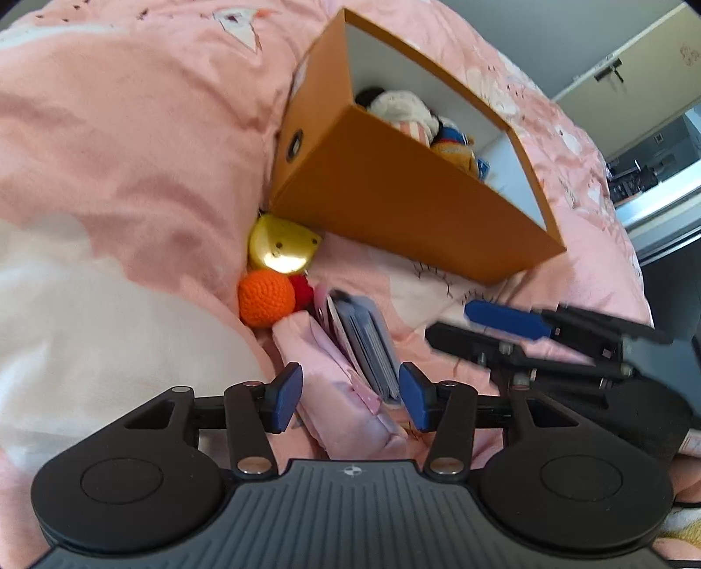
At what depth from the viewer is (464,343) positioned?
15.7 centimetres

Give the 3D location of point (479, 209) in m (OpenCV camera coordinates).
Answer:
(0.106, -0.067, 0.249)

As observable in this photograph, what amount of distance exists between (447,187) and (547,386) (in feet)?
0.529

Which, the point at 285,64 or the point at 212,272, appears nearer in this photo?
the point at 212,272

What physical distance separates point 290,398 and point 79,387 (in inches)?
3.04

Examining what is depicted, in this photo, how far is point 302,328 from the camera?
0.202 m

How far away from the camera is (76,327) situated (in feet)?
0.277

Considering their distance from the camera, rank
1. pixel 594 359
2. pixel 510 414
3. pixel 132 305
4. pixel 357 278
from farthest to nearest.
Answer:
pixel 357 278 → pixel 594 359 → pixel 132 305 → pixel 510 414

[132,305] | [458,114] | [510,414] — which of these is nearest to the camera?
[510,414]

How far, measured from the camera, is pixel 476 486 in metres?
0.054

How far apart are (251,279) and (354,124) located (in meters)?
0.121

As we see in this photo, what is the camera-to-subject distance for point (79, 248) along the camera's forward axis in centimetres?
10.1

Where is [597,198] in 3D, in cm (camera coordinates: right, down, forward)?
(74.1, -27.8, 74.6)

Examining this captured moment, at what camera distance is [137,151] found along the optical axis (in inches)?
5.30

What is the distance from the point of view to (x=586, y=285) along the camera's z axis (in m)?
0.337

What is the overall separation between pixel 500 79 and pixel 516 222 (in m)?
0.609

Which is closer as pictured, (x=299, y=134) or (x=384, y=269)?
(x=299, y=134)

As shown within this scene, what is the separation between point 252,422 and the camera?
76 millimetres

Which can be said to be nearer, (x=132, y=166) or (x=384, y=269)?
(x=132, y=166)

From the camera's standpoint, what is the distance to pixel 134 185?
0.133 m

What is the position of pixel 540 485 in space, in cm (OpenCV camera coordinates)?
(3.7, 3.9, 4.8)

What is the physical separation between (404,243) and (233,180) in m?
0.159

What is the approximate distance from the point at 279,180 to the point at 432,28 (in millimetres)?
504
